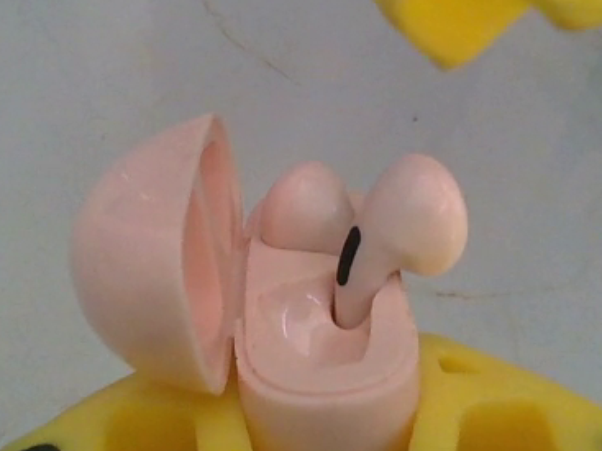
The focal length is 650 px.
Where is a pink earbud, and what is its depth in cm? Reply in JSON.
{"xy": [412, 220], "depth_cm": 7.6}
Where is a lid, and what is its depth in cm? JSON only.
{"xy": [156, 241], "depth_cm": 6.3}
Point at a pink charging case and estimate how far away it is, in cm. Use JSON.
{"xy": [182, 286], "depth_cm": 6.1}
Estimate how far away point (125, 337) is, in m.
0.064
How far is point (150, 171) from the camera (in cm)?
7.5
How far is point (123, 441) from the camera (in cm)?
6.8
